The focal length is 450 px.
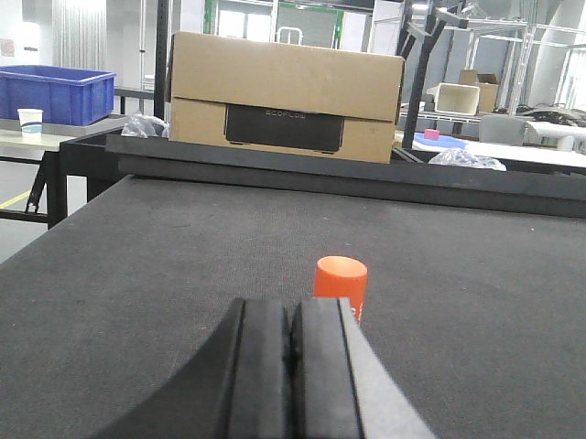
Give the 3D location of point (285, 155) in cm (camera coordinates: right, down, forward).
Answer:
(0.5, -8.6, 88.4)

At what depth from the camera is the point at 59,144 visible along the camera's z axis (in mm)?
1210

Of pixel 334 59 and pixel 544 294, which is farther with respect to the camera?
pixel 334 59

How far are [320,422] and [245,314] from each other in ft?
0.105

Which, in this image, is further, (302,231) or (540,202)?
(540,202)

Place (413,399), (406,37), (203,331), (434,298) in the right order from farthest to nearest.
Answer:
1. (406,37)
2. (434,298)
3. (203,331)
4. (413,399)

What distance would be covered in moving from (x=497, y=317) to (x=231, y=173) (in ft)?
1.809

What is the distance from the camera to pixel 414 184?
0.913 m

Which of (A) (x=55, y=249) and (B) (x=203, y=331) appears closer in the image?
(B) (x=203, y=331)

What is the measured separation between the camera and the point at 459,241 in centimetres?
72.3

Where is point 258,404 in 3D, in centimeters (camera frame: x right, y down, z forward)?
(-0.4, 3.3, 7.3)

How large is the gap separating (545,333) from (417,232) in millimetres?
289

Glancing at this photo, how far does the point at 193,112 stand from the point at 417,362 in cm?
64.4

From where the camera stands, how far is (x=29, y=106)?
1326 mm

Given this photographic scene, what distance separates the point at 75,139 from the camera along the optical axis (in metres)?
1.229

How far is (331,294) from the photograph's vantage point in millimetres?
392

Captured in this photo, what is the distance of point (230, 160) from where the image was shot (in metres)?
0.879

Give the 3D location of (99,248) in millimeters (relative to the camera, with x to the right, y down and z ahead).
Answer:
(-230, 62, 571)

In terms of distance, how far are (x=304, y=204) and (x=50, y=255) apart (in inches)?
17.01

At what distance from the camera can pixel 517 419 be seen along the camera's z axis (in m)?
0.338

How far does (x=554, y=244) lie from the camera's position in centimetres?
75.7

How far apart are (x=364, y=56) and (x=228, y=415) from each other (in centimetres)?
88.7

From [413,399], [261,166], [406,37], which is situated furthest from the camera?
[406,37]
